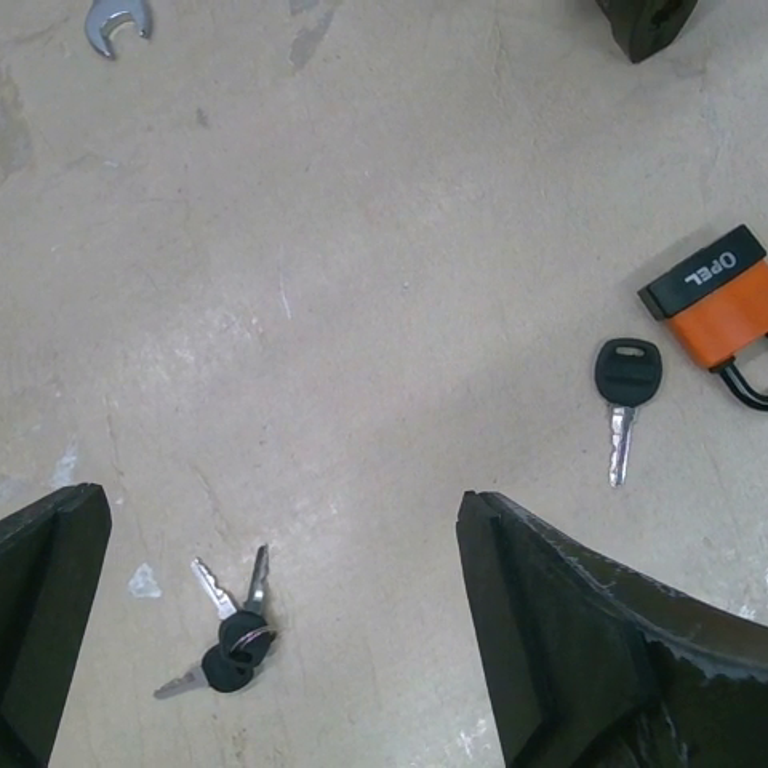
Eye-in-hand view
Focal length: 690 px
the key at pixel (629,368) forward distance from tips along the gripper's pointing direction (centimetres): 12.0
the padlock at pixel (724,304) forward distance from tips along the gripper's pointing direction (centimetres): 12.4
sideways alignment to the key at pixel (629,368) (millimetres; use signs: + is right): +141
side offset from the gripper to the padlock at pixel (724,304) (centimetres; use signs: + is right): +16.9
